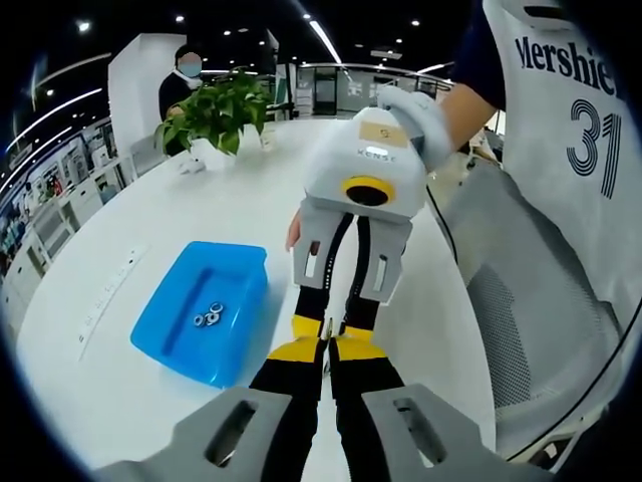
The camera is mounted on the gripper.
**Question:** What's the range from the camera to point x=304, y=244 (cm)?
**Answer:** roughly 15.5 cm

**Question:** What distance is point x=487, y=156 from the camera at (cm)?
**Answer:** roughly 168.7 cm

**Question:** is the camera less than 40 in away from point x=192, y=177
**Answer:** yes

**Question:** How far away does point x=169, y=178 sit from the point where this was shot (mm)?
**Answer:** roughly 634 mm

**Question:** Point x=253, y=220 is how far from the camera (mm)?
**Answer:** roughly 390 mm

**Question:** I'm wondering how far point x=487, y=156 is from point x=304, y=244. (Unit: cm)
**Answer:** roughly 258.0 cm

